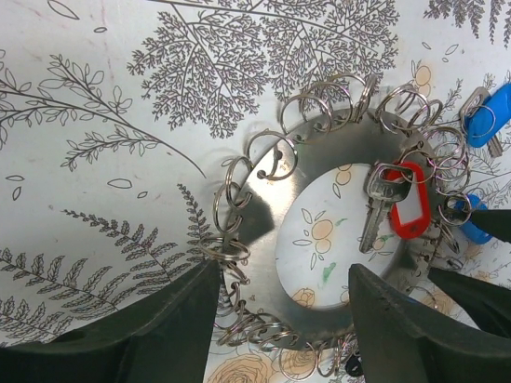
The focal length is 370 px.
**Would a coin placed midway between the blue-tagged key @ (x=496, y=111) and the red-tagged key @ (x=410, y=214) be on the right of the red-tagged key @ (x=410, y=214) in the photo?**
Yes.

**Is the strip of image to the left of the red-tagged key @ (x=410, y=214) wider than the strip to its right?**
Yes.

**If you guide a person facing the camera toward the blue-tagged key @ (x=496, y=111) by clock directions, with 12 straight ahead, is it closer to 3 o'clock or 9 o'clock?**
9 o'clock.

